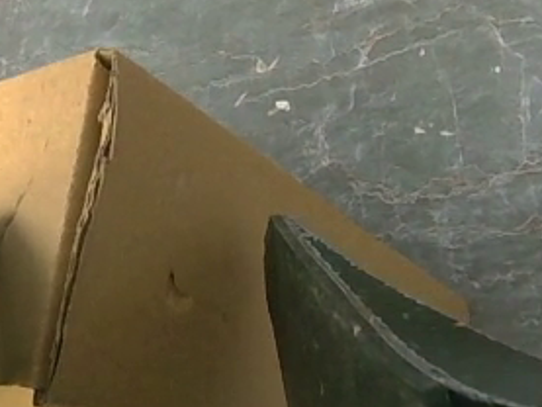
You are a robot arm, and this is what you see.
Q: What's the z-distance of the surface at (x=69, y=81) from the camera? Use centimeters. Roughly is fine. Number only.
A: 14
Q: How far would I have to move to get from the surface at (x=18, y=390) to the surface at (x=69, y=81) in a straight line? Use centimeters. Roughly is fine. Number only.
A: 6
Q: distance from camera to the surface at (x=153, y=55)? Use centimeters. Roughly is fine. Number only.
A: 39
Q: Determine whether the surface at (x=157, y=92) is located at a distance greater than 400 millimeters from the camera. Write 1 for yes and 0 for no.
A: 0
